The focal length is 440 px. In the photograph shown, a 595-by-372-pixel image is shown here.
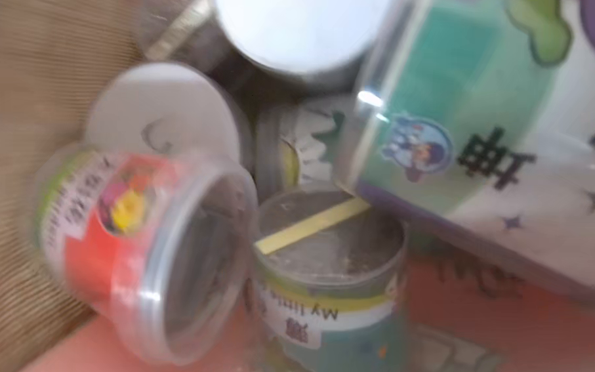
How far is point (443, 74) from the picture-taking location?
107 millimetres

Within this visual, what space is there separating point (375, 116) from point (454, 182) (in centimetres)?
2.4

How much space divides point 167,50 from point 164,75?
1.5 centimetres

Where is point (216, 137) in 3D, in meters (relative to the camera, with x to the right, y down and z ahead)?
(-0.036, -0.020, 0.184)

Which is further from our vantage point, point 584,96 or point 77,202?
point 77,202

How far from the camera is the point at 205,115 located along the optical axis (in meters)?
0.185

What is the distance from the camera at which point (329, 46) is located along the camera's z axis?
17.3 centimetres

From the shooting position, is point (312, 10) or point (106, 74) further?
point (106, 74)

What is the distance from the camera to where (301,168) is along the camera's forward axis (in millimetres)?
196

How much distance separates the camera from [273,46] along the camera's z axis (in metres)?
0.178

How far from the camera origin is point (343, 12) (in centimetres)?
17.2

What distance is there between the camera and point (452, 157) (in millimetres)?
112

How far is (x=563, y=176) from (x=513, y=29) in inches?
1.25

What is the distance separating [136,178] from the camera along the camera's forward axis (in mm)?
135

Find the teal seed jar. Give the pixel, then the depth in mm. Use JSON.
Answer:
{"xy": [332, 321], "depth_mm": 139}

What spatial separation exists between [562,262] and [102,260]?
124 mm

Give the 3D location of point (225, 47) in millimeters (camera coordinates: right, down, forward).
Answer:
(-34, -59, 194)

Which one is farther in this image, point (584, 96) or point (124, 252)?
point (124, 252)
